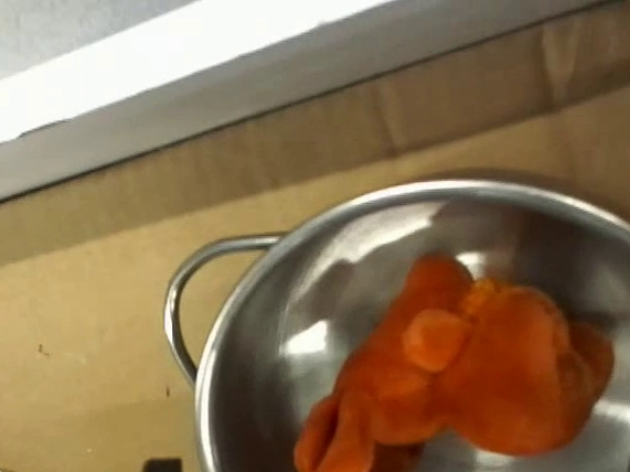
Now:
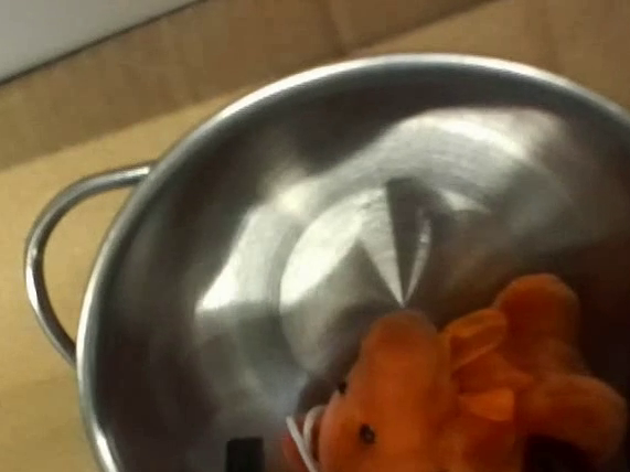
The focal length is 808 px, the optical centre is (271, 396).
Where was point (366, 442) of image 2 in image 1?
moved
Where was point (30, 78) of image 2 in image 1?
[140, 161]
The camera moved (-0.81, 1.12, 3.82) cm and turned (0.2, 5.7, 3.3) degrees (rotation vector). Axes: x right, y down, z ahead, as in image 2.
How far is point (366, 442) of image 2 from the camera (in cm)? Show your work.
Match in image 1: it moved, so can't triangulate
Depth by eye ≈ 16.0 cm
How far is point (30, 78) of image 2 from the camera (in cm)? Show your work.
Match in image 1: (140, 161)
Lens distortion: small
Corrected for the turn = (140, 161) rotated by (-0.2, -5.7, -3.3) degrees = (42, 169)
Shift in y = 169 - 78 = 91 px
Pixels from centre = 169 - 396 = -227 px
Depth = (focal length * move down - pixels from centre * move ahead) / shift = (808 * 1.12 - (-227) * 3.82) / 91 = (904.96 - (-867.14)) / 91 = 1772.1 / 91 = 19.5 cm
